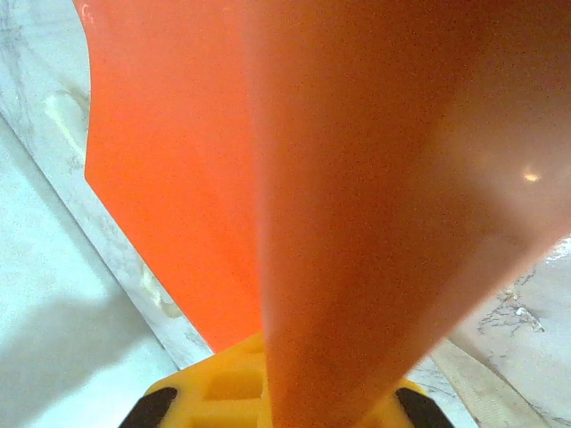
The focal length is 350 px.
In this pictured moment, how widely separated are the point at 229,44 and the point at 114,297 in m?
0.617

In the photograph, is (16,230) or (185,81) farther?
(16,230)

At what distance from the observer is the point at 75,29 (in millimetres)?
248

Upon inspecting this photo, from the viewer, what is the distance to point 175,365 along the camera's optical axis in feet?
2.185

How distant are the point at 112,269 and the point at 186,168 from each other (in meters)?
0.431

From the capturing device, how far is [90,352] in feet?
1.960

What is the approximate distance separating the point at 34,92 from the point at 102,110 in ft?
0.558

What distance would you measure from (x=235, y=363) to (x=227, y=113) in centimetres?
11.8

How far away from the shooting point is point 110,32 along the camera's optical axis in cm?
21.4

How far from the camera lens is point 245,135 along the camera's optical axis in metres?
0.158

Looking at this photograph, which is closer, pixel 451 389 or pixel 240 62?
pixel 240 62

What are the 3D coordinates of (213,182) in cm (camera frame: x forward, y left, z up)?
(19.5, 4.0, 1.9)

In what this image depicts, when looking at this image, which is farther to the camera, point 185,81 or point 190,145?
point 190,145

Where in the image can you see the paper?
(356, 178)

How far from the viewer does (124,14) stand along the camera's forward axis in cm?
19.5

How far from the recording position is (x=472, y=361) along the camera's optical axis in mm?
157

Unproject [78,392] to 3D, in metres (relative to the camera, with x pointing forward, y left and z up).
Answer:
(0.576, 0.342, -0.291)

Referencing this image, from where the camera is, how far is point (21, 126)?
19.29 inches
